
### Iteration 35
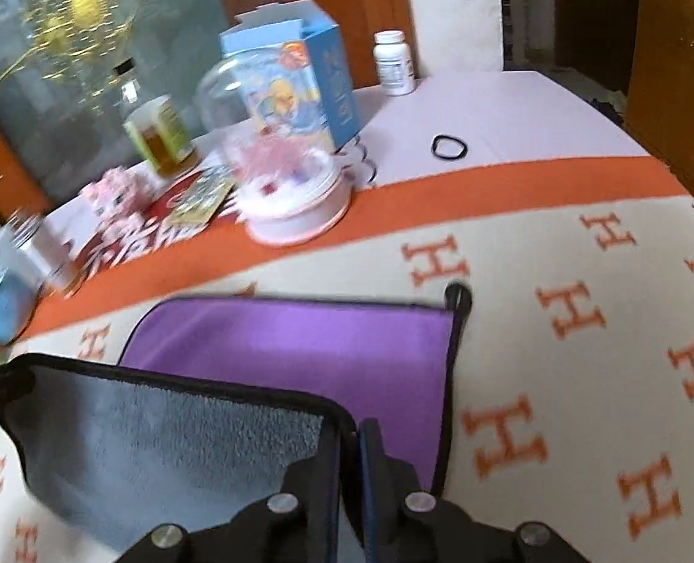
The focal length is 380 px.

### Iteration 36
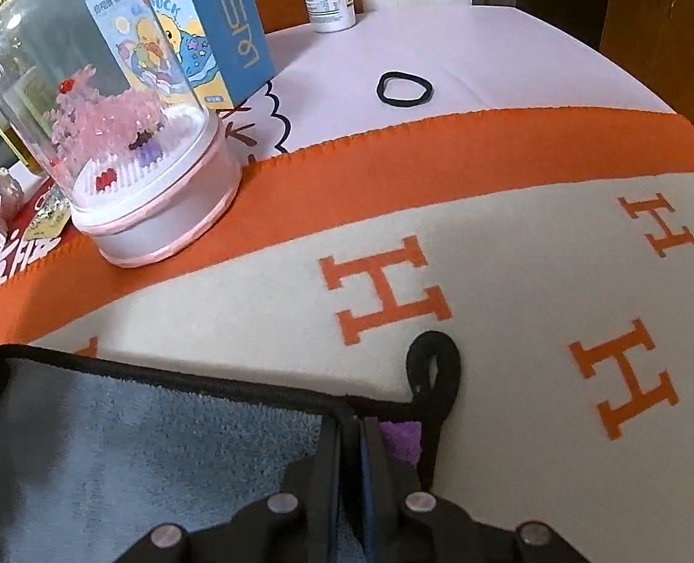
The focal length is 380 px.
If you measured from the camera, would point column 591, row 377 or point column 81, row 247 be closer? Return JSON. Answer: {"result": "point column 591, row 377"}
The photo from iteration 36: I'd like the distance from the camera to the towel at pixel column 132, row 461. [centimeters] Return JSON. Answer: {"result_cm": 12.4}
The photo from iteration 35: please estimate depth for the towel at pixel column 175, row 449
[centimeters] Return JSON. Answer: {"result_cm": 14.7}
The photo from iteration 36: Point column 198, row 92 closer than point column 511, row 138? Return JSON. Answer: {"result": false}
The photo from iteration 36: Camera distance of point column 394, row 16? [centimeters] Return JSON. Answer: {"result_cm": 37.8}
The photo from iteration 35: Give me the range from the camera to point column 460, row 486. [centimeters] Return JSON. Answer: {"result_cm": 18.9}
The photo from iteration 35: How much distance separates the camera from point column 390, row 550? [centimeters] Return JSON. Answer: {"result_cm": 6.0}
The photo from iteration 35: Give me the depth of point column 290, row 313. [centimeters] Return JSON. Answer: {"result_cm": 28.8}
